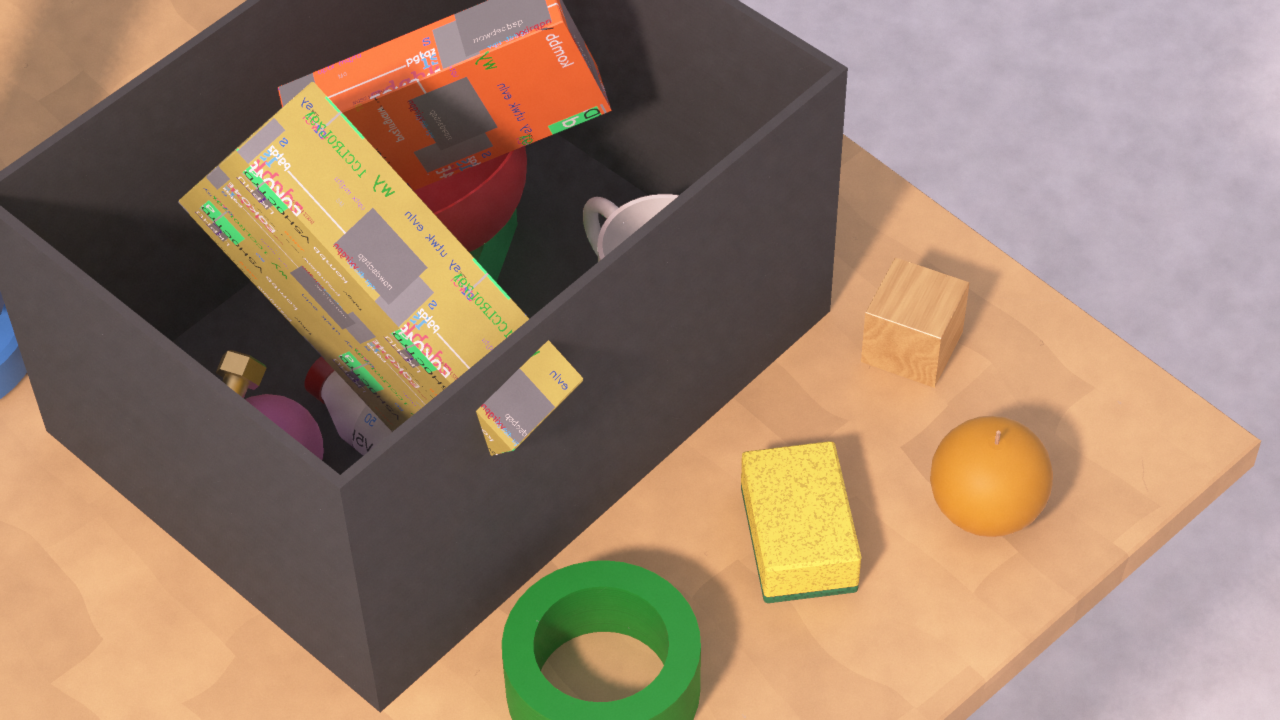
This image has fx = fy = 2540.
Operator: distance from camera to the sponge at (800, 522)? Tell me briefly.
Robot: It's about 1.48 metres away.
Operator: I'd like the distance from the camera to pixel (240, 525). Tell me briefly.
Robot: The depth is 1.42 metres.
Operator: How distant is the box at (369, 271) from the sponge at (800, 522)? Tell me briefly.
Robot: approx 0.32 metres
